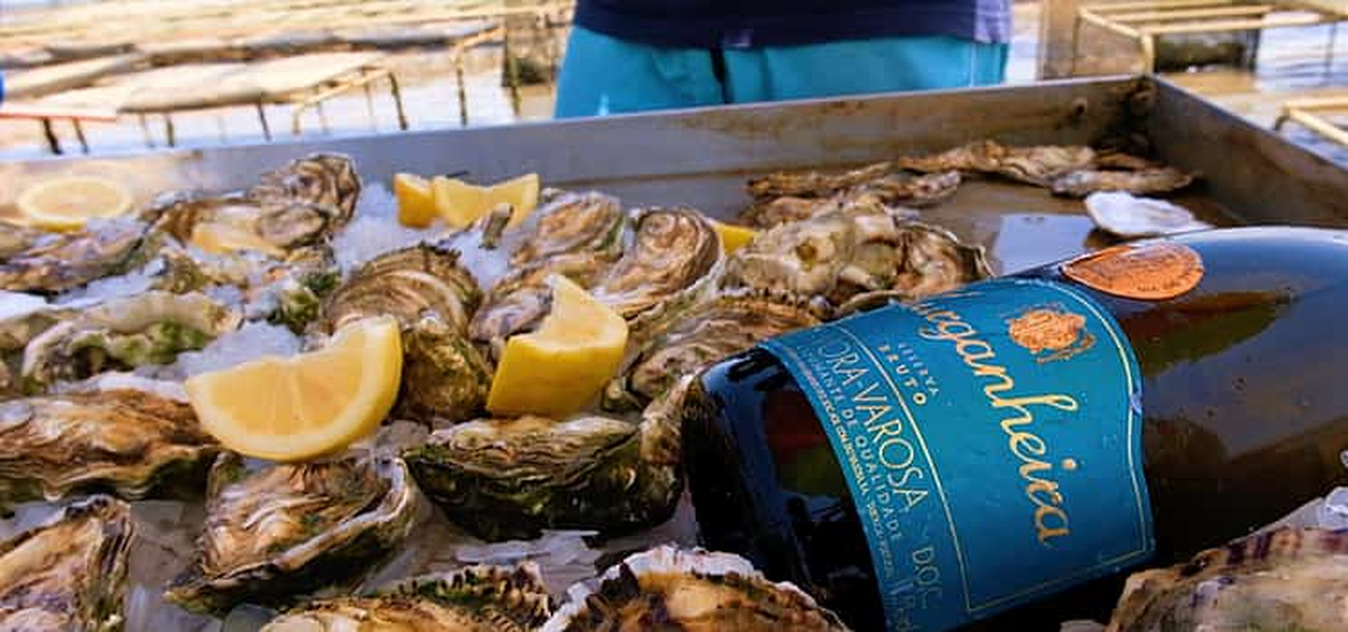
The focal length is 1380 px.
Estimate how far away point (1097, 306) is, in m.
0.43
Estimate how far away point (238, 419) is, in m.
0.48
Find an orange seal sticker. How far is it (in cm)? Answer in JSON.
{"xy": [1138, 270], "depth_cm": 45.1}
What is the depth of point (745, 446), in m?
0.42
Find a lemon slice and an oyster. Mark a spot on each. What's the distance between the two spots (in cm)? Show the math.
Lemon slice: pixel (305, 395), depth ≈ 48.8 cm
Oyster: pixel (557, 473), depth ≈ 44.9 cm
Offset across the image ≈ 9.6 cm
Depth offset = 48.8 − 44.9 = 3.9 cm
Distance = √(offset across the image² + depth offset²) = √(9.6² + 3.9²) = 10.4 cm
